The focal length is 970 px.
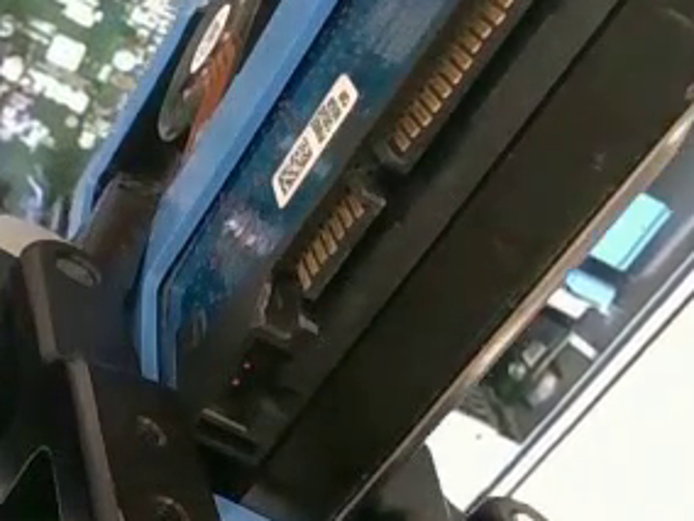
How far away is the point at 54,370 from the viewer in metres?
0.095

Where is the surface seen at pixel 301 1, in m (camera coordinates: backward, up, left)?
(-0.122, 0.032, 0.006)

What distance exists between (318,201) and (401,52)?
0.017 m

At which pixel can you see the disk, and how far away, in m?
[421, 86], 0.099 m

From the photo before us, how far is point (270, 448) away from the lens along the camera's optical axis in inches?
4.22

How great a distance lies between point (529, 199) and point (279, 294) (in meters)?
0.027

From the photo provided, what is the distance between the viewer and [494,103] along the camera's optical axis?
0.095 m

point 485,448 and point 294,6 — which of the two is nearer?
point 294,6

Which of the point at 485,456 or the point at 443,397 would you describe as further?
the point at 485,456

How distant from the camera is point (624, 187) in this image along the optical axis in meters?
0.095

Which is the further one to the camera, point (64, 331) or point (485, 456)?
point (485, 456)

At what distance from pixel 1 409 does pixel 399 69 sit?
5.8 centimetres

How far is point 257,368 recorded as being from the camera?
10.5cm

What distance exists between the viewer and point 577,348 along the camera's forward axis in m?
0.377

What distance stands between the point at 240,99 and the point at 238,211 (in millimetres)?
17

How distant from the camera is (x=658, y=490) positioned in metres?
0.633

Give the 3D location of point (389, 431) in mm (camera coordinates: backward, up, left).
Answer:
(-106, -18, -4)

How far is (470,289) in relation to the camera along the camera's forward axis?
99 mm
